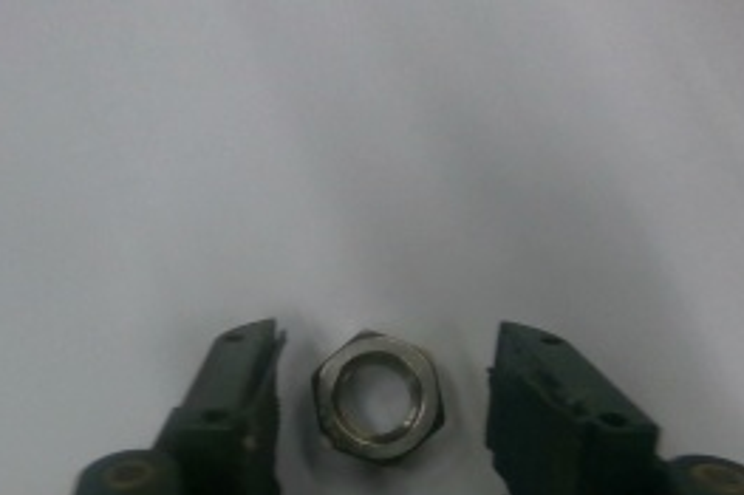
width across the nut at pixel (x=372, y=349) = 22 mm
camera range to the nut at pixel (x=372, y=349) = 107 mm
